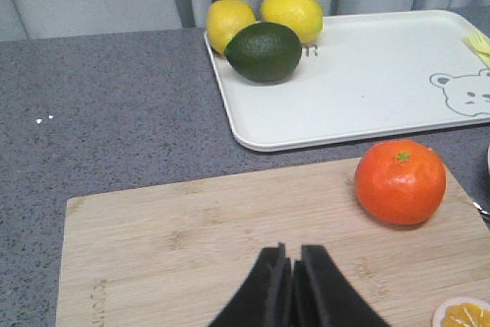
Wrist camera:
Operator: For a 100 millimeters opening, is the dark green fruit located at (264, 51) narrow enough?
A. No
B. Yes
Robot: B
